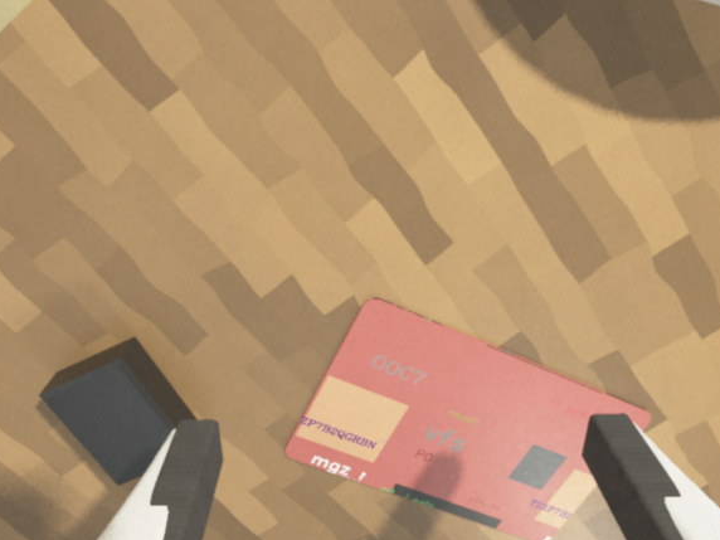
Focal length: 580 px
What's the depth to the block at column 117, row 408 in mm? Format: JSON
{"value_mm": 135}
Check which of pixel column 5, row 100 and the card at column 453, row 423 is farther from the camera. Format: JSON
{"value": "card at column 453, row 423"}
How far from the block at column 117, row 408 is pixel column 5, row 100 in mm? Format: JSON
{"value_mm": 71}
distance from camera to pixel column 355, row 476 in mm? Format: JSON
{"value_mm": 161}
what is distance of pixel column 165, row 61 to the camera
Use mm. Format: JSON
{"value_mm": 115}
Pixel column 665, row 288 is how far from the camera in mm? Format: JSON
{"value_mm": 141}
